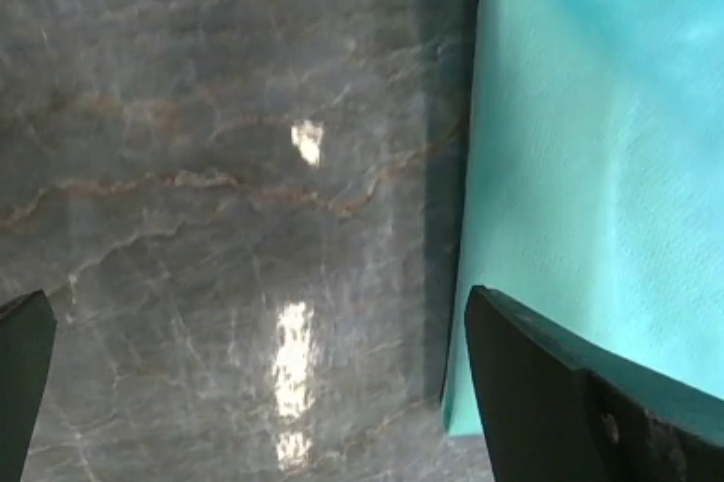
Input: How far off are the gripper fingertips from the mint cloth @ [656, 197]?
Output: Approx. 91mm.
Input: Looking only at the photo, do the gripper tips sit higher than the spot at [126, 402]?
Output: Yes.
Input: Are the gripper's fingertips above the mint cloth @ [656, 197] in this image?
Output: No.
